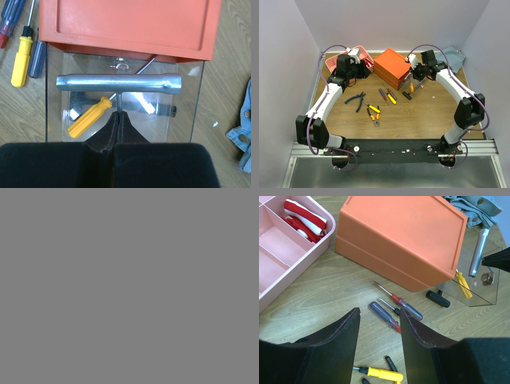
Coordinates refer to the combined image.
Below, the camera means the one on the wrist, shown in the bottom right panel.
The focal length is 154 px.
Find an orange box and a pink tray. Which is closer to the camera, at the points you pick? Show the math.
Orange box: pixel (404, 239), depth ≈ 26.5 cm
Pink tray: pixel (278, 239), depth ≈ 32.3 cm
Comparison: 26.5 < 32.3
Answer: orange box
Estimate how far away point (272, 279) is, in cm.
30.5
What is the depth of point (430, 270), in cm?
29.1
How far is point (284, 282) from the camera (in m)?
0.268
